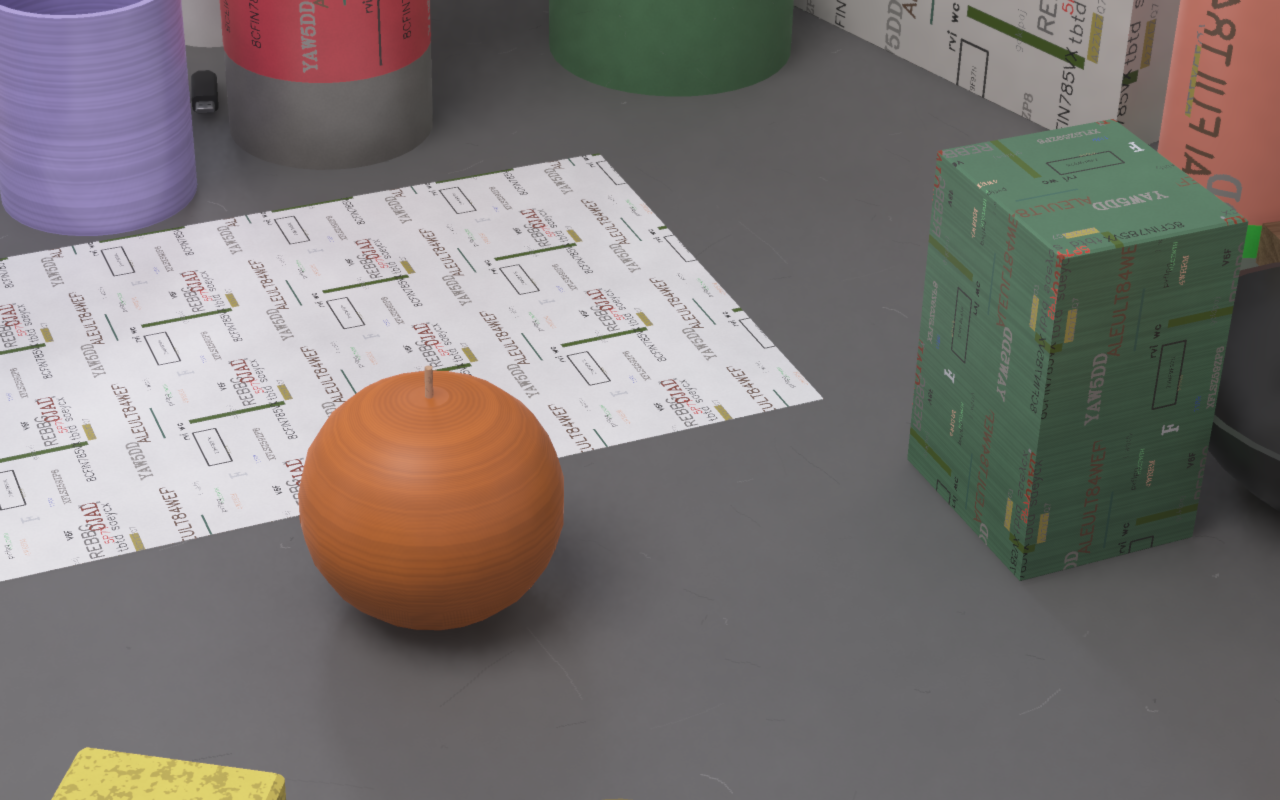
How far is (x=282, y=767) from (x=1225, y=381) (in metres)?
0.365

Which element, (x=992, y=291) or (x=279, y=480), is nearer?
(x=992, y=291)

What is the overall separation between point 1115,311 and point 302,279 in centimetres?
34.1

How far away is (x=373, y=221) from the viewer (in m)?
0.975

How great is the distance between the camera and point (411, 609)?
2.361ft

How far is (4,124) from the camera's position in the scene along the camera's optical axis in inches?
37.25

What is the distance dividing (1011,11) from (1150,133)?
81 mm

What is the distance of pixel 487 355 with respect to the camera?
0.889 metres

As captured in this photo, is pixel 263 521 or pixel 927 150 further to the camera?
pixel 927 150

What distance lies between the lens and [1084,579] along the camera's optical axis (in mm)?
781

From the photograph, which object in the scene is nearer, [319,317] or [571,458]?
[571,458]

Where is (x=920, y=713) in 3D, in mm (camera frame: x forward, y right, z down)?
(722, 84, 94)

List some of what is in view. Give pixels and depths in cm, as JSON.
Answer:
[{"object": "plug", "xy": [204, 91], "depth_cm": 105.5}]

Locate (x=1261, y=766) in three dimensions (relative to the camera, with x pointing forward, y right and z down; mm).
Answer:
(705, 182, 107)

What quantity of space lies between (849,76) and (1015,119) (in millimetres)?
82

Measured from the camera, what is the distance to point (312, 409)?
85.6cm

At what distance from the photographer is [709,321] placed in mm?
913

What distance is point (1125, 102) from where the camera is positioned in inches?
40.28
